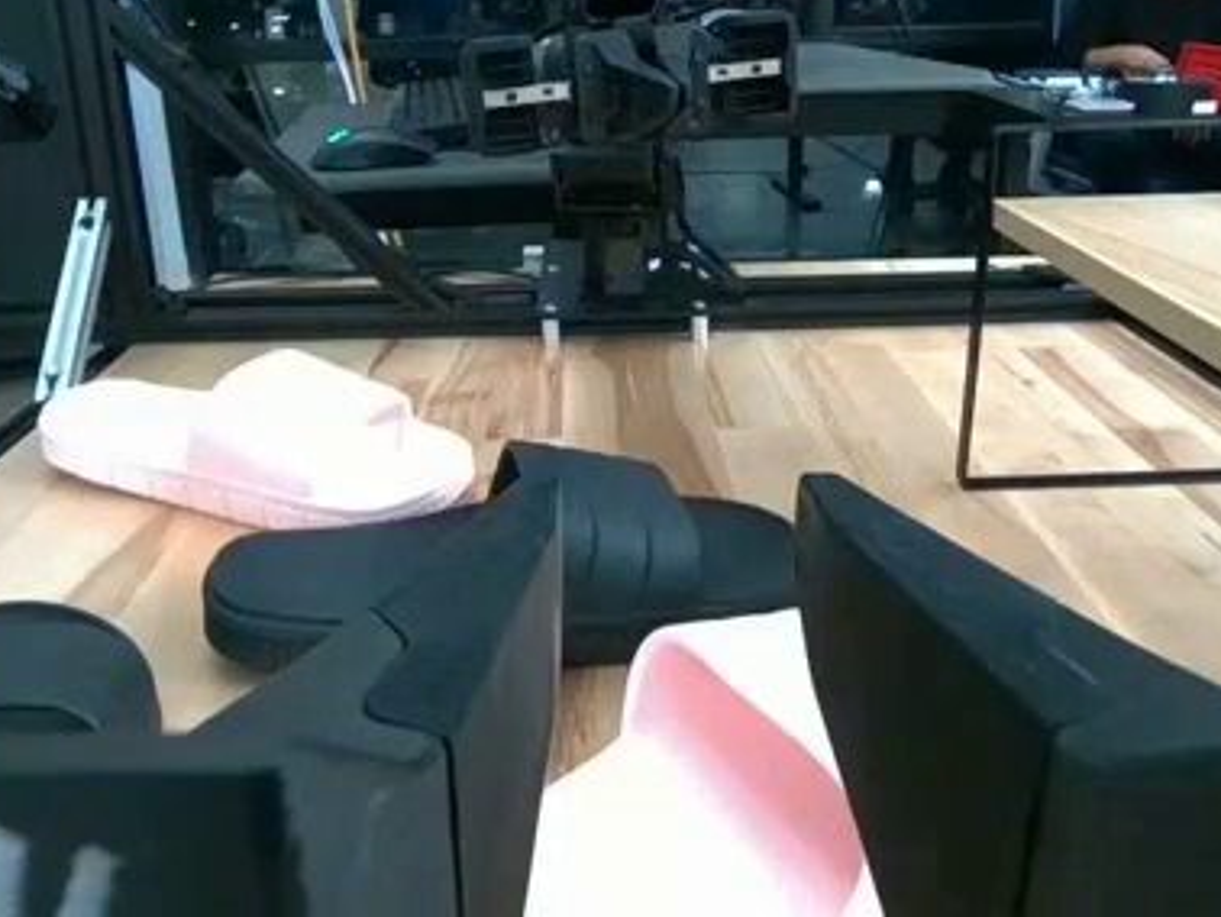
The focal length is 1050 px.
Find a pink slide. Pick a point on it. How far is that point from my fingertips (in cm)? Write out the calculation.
Where the fingertips would meet: at (700, 519), depth ≈ 10.9 cm
Pink slide: at (292, 450), depth ≈ 48.6 cm
Ahead = object depth - fingertip depth = 48.6 - 10.9 = 37.7 cm
Right of the fingertips ≈ -15.3 cm
Down from the fingertips ≈ 3.3 cm
Distance = √(ahead² + right² + down²) = √(37.7² + (-15.3)² + 3.3²) = 40.8 cm
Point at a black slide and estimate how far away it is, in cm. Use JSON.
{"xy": [679, 560], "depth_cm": 39.2}
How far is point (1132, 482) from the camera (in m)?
0.534
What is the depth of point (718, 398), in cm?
65.1
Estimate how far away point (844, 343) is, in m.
0.746
